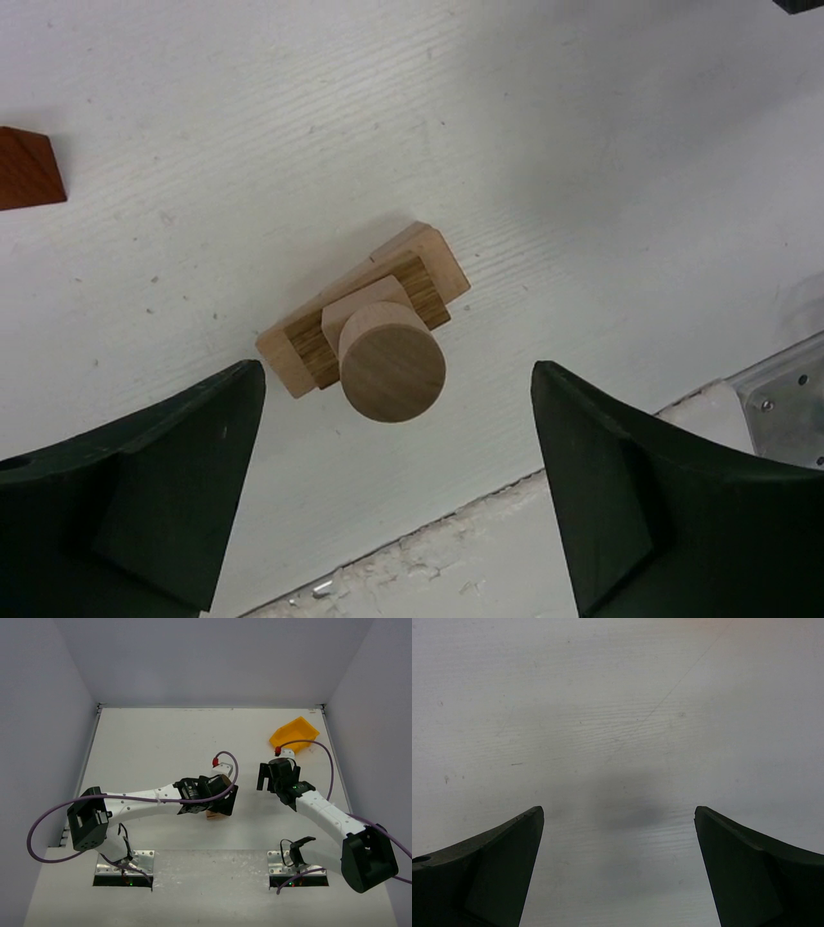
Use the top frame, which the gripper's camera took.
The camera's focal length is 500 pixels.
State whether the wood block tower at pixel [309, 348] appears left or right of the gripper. left
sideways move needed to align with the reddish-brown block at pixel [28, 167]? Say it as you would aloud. left: fifteen centimetres
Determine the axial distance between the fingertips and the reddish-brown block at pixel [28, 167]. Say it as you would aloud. ten centimetres
